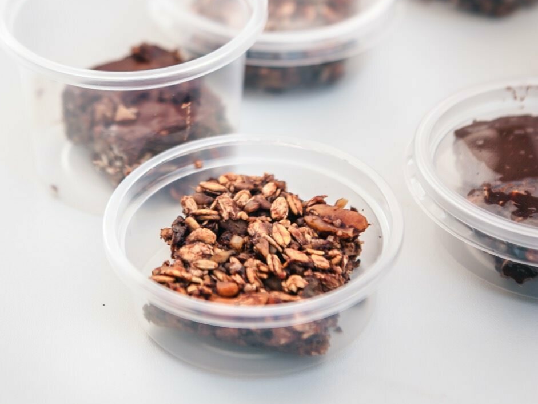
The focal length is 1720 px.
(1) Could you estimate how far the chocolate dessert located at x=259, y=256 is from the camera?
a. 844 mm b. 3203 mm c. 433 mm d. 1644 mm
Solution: c. 433 mm
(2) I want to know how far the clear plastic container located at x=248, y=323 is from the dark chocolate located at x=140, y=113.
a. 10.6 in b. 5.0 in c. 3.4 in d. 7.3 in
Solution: c. 3.4 in
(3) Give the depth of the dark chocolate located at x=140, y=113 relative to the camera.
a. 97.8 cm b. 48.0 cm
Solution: b. 48.0 cm
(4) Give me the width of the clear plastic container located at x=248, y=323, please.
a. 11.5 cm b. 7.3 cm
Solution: b. 7.3 cm
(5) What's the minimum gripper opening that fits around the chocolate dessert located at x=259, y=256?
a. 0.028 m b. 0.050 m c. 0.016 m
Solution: b. 0.050 m
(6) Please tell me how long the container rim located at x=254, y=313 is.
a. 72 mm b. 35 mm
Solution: a. 72 mm
